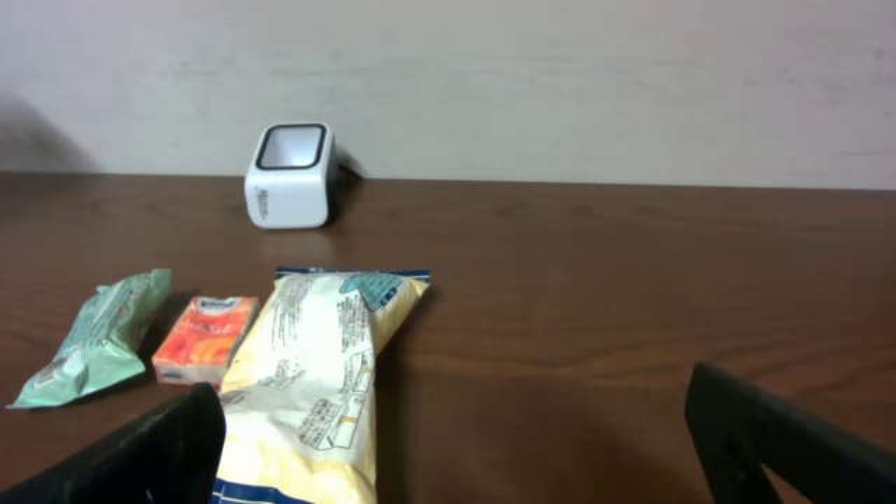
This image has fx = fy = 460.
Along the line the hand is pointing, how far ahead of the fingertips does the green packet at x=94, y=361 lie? 0.165 meters more.
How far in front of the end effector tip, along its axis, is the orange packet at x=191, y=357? 0.169 meters more.
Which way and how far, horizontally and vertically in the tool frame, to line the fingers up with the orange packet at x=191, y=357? You'd move 0.168 meters left and 0.118 meters down.
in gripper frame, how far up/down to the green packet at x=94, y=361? It's 0.119 meters down in the gripper's frame.
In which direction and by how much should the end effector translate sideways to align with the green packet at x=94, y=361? Maybe 0.231 meters left.
